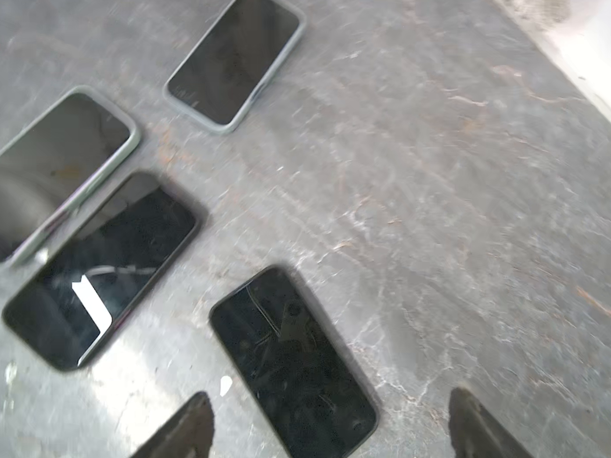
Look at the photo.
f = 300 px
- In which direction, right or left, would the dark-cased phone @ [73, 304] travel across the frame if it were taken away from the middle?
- left
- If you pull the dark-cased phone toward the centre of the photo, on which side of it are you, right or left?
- right
